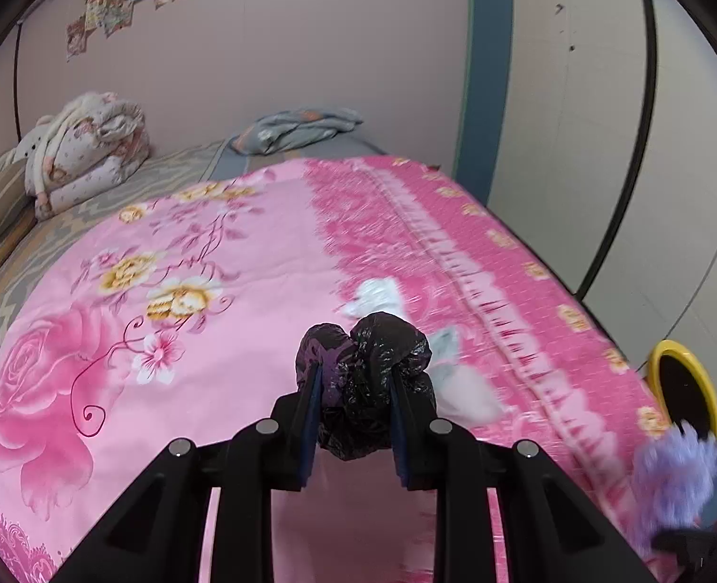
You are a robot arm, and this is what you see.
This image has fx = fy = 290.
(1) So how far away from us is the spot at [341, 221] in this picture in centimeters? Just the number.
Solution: 41.9
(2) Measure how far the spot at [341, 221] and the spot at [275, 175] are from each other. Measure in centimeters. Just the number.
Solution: 29.9
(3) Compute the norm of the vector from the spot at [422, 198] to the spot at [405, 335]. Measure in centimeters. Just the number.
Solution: 42.8
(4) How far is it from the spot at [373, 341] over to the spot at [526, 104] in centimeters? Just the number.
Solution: 138.6
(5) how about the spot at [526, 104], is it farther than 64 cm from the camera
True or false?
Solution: True.
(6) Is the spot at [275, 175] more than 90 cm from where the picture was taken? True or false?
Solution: False.
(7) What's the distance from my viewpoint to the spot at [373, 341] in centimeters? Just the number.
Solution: 11.5
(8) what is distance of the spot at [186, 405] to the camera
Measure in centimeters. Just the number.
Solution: 19.5
